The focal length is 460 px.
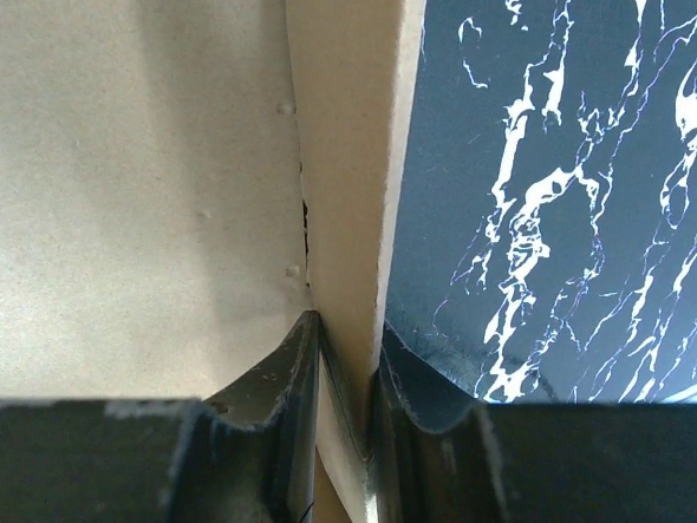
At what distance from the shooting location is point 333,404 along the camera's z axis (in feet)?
0.467

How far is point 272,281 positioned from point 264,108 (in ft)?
0.178

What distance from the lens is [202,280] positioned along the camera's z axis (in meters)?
0.138

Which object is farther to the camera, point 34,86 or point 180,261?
point 180,261

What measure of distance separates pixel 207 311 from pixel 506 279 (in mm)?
127

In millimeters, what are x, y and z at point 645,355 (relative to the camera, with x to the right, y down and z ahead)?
(201, 64, 310)

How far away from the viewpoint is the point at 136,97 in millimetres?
107

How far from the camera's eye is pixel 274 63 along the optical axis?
0.383 feet

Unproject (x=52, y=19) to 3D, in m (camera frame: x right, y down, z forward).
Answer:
(-0.061, -0.050, 0.094)

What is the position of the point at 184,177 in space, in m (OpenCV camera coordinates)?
(-0.043, -0.022, 0.121)

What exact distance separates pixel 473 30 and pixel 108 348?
0.469ft

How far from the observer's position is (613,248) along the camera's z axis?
0.744 feet

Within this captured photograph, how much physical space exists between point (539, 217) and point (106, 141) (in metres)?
0.159

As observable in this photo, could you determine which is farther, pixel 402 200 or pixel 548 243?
pixel 548 243

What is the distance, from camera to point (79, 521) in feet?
0.095

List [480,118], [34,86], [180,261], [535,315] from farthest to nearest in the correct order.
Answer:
[535,315], [480,118], [180,261], [34,86]

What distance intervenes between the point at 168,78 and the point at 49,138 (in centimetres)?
3.0

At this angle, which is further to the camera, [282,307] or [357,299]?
[282,307]

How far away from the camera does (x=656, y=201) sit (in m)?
0.223

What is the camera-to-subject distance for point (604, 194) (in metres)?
0.202

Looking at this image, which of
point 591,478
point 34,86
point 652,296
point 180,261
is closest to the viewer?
point 591,478

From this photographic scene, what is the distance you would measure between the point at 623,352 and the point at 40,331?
1.014 ft

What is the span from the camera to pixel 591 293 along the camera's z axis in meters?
0.238
